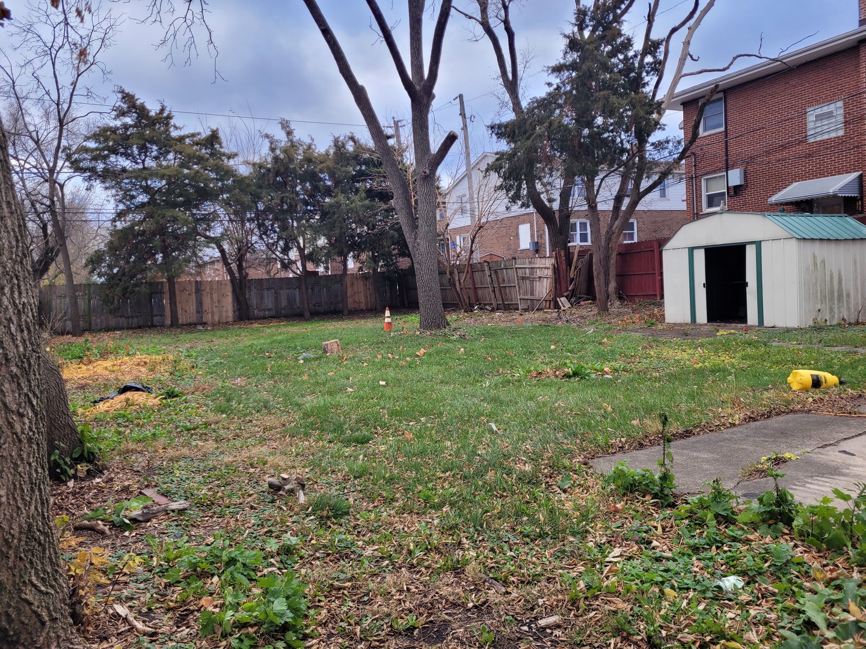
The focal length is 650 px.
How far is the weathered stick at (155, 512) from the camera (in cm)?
334.8
